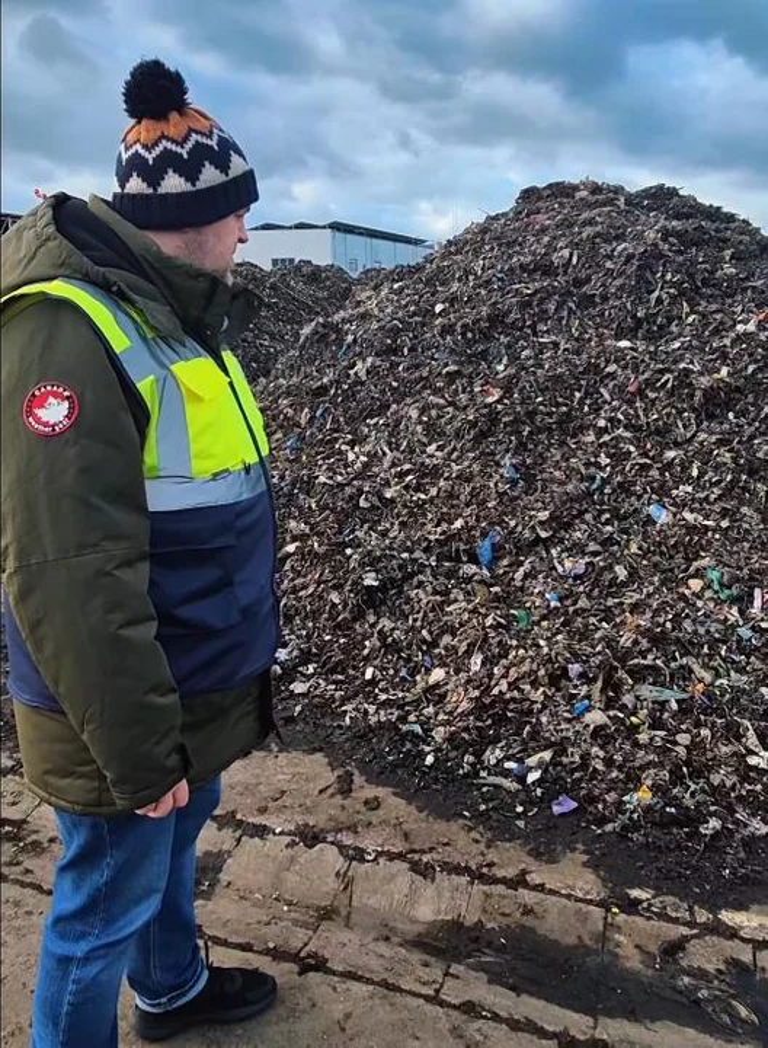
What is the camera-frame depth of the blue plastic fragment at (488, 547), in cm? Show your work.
Edges: (496, 529), (486, 571)
Actual size parallel to the image plane ≈ 20.8 cm
Size in the image = sqrt((496 - 486)^2 + (571 - 529)^2) = 43 px
Focal length ≈ 840 px
Depth = focal length * actual size / size in the image = 840 * 20.8 / 43 = 406.3 cm
